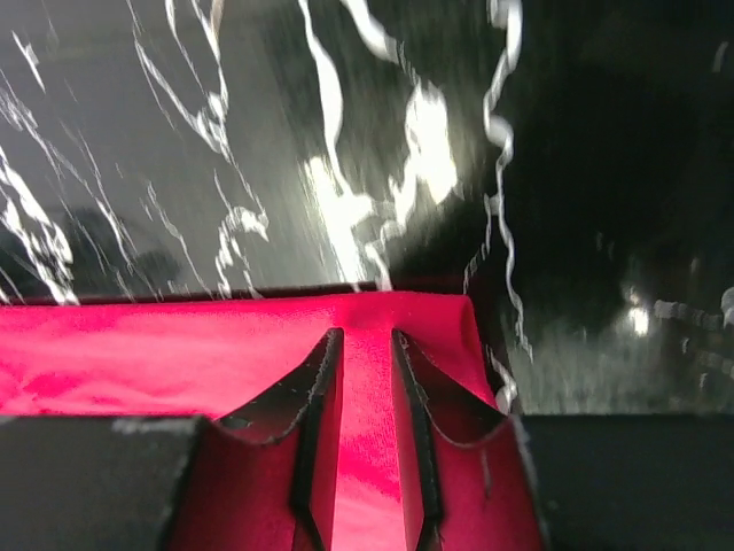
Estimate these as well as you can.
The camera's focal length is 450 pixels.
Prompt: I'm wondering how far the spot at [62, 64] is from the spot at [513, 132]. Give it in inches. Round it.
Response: around 6 in

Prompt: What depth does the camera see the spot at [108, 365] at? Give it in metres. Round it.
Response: around 0.25 m

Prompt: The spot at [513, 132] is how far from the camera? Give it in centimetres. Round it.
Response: around 10 cm

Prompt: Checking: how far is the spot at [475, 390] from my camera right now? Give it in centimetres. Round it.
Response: around 14 cm

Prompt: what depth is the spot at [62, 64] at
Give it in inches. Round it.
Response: around 6 in

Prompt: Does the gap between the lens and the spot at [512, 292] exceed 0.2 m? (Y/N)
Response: N

